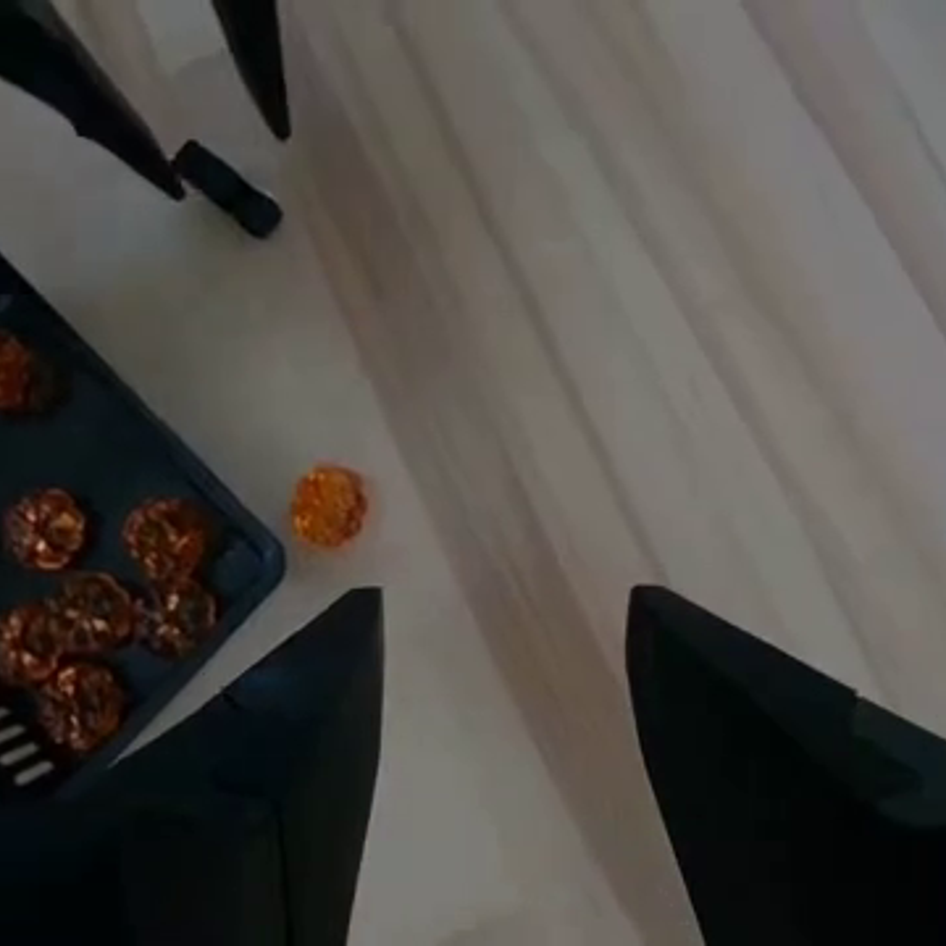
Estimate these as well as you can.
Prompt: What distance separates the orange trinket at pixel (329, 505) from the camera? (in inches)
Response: The depth is 9.3in.

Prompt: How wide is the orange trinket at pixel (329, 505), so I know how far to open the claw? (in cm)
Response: 2.1cm or so.

